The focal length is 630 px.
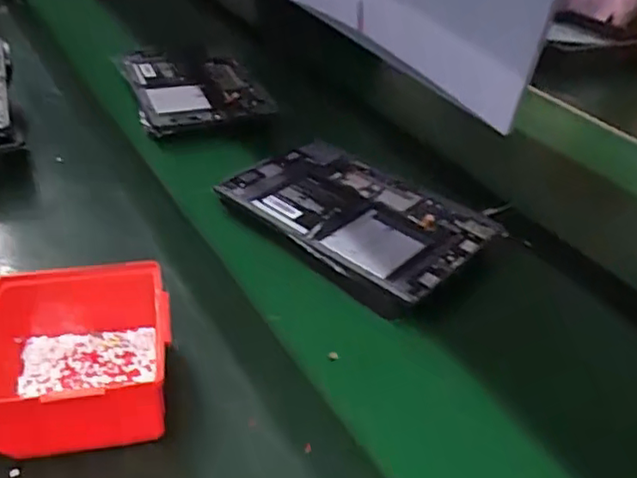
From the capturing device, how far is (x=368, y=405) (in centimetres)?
48.6

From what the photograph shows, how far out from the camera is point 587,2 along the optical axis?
4.764 ft

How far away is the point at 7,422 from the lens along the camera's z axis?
374 millimetres

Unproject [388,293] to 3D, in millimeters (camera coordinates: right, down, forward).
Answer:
(61, 47, 543)

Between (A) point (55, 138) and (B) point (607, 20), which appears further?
(B) point (607, 20)

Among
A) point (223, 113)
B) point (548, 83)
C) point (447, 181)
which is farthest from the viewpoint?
point (548, 83)

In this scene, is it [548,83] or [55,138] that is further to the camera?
[548,83]

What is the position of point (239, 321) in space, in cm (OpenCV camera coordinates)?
(-6.7, 7.0, 53.4)

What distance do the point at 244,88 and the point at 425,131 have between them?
375mm

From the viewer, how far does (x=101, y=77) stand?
88.3 cm

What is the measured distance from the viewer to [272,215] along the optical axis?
0.622 m

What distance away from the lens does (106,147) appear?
0.827 m

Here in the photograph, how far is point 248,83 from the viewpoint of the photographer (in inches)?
33.51

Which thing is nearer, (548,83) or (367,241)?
(367,241)

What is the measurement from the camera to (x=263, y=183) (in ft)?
2.195

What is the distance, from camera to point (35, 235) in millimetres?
649

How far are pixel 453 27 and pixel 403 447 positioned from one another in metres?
0.669

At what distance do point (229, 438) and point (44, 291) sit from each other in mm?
175

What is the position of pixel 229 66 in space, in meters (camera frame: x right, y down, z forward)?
(-0.128, -0.247, 0.898)

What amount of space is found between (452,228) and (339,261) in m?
0.132

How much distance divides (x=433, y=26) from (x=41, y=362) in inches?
27.65

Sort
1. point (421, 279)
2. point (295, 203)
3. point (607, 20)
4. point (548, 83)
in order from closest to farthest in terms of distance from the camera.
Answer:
point (421, 279) → point (295, 203) → point (548, 83) → point (607, 20)

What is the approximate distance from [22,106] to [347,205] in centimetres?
52.2
